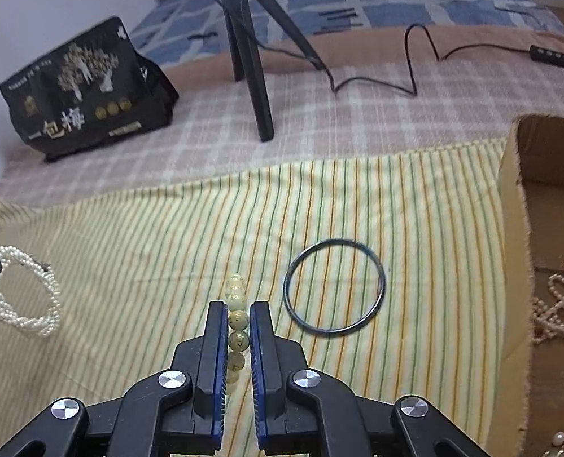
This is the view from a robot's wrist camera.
### How far from the camera would you say point (398, 68) is (inches)? Tell me briefly.
The range from the camera to point (398, 68) is 14.0 inches.

### I need the actual distance from point (398, 68) to point (55, 23), not the on-screen one. Answer in inches. Tell me briefly.
The distance of point (398, 68) from point (55, 23) is about 28.1 inches.

### Estimate the camera's range to point (489, 377). Answer in inches. Tell me briefly.
From the lens, point (489, 377) is about 6.7 inches away.

### So how far is point (5, 204) from point (489, 377) (inches)? Tell me briefly.
Measured in 3D, the distance from point (5, 204) to point (489, 377) is 22.7 inches.

### Kindly provide the distance between point (529, 204) and point (381, 444). Answer in inches. Tell me briefly.
The straight-line distance between point (529, 204) and point (381, 444) is 9.3 inches.

### Please tell me the depth of point (324, 65) as seen from the camera. Answer in inches. Tell me briefly.
Point (324, 65) sits 15.2 inches from the camera.

### Please identify which of point (55, 23) and point (529, 204) is nearest the camera. Tell me briefly.
Weighing point (55, 23) against point (529, 204) for camera distance, the nearer is point (529, 204).

